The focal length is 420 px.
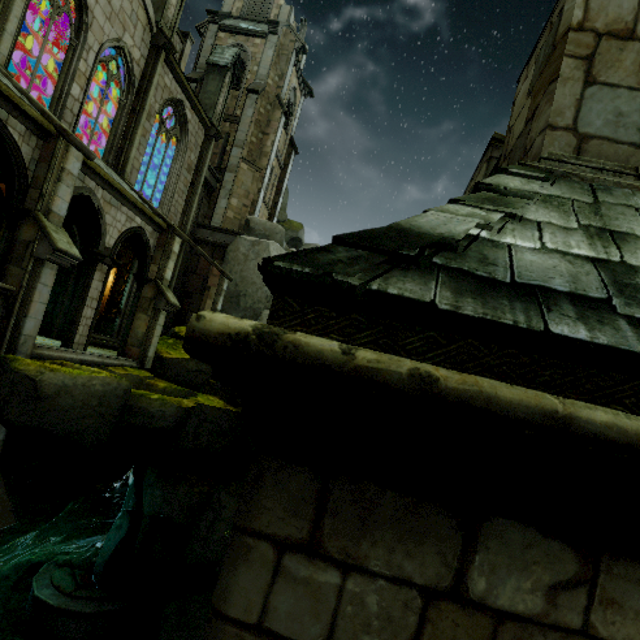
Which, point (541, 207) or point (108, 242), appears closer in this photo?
point (541, 207)

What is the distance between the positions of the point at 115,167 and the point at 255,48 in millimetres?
16586

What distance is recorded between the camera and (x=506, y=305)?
163cm

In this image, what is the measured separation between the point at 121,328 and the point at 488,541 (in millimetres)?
22213

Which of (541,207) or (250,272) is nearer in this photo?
(541,207)

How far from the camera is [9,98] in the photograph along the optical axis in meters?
9.71

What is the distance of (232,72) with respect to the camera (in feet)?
84.0

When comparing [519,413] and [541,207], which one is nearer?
[519,413]

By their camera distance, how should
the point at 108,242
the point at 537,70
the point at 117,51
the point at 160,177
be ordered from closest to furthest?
the point at 537,70, the point at 108,242, the point at 117,51, the point at 160,177

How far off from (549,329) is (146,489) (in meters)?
16.5

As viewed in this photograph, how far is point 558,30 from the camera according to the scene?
3.48 m

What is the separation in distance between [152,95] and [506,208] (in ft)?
65.9

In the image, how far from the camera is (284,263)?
1.69m

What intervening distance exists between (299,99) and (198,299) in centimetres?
1836

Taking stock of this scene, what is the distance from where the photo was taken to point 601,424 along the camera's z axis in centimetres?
121

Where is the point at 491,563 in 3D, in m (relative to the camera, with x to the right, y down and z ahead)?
(0.61, 0.87, 1.39)

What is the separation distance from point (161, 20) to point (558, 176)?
21.0 metres

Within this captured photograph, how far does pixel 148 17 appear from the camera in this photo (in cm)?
1805

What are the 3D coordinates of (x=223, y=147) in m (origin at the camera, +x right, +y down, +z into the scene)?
(-6.21, -10.94, 27.99)

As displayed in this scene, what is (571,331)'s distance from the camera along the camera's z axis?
1514mm

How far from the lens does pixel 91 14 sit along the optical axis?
15.3 metres

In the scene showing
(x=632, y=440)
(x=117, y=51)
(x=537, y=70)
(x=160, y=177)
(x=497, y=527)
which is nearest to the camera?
(x=632, y=440)

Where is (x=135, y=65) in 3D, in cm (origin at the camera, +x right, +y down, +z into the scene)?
(-741, -1016, 1792)
